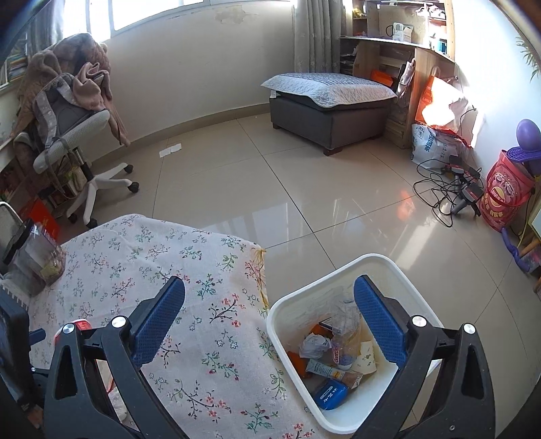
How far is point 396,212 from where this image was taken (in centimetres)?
73.1

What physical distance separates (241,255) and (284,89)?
41.33 inches

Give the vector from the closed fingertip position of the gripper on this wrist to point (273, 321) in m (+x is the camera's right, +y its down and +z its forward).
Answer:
(0.002, 0.098, 0.128)

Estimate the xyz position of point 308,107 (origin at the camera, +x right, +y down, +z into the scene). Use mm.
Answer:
(198, -590, 958)

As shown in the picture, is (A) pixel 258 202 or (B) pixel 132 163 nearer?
(A) pixel 258 202

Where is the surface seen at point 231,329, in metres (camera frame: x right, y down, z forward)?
(-0.050, 0.140, 0.239)

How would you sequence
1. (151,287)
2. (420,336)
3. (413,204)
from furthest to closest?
(413,204) > (151,287) > (420,336)

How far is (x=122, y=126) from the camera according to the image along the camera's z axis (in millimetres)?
962

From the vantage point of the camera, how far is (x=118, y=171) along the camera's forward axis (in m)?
1.078

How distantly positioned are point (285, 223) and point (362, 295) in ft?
2.131

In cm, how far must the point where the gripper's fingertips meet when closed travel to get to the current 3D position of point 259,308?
20.7

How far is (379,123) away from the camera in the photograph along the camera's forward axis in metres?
1.088

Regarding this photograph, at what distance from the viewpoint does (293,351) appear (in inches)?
16.69

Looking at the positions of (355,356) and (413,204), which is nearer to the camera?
(355,356)

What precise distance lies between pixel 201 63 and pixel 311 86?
987 mm

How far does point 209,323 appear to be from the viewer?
9.76 inches

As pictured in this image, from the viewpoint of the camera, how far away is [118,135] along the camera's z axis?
0.947 metres

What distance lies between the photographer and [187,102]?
1.392 metres

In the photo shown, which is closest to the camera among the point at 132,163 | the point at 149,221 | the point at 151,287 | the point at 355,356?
the point at 151,287

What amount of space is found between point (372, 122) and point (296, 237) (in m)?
0.910

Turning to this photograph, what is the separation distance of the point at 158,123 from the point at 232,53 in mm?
824

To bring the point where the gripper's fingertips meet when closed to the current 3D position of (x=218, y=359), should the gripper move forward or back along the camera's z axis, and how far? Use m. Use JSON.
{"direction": "forward", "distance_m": 0.085}

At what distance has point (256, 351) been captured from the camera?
8.71 inches

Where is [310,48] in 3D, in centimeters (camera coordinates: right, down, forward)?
(29.1, -126.3, 111.2)

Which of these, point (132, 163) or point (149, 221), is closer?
point (149, 221)

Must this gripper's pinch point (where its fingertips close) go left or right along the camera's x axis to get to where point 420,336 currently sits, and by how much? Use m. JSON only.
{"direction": "right", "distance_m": 0.054}

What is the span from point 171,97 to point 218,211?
1.209m
